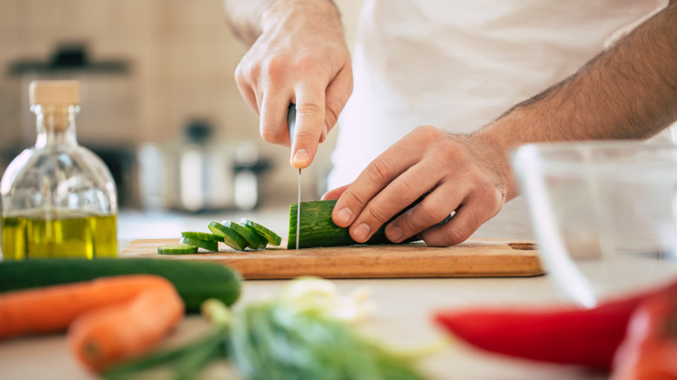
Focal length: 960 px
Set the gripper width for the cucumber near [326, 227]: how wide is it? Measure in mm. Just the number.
44
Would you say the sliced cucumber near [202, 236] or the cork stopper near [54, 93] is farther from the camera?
sliced cucumber
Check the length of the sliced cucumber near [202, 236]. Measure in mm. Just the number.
39
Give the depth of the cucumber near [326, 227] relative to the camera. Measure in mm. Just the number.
933
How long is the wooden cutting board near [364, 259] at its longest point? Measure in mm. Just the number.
360
